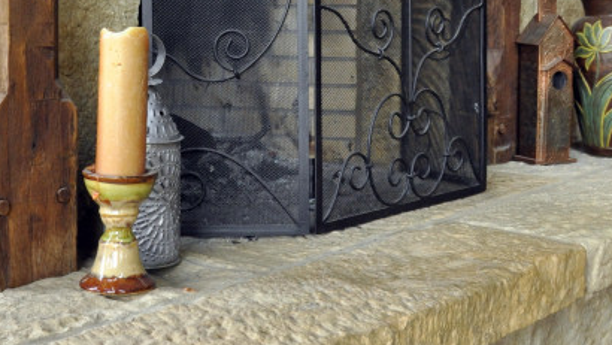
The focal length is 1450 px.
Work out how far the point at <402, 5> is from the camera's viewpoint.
Its depth is about 1938 millimeters.
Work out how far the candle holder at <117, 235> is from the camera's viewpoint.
Its depth is about 1525 millimeters.
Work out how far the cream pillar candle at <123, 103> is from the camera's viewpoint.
Its depth is about 1487 millimeters.
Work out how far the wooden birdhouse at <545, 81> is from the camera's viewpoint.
Its depth is about 2295 millimeters.
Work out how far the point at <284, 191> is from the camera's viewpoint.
Its depth is about 1788 millimeters.
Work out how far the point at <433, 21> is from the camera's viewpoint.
Its depth is about 2004 millimeters.
